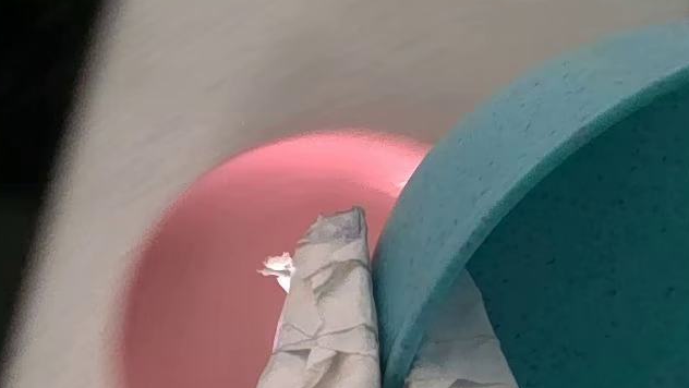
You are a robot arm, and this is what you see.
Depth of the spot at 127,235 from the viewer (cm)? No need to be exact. About 35 cm
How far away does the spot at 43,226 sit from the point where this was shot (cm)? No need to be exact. About 35 cm
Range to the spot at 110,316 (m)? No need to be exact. About 0.34 m
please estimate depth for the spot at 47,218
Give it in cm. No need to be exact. About 35 cm
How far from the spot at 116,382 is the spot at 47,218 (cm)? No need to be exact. About 9 cm
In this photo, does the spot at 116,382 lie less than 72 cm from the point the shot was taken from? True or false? True
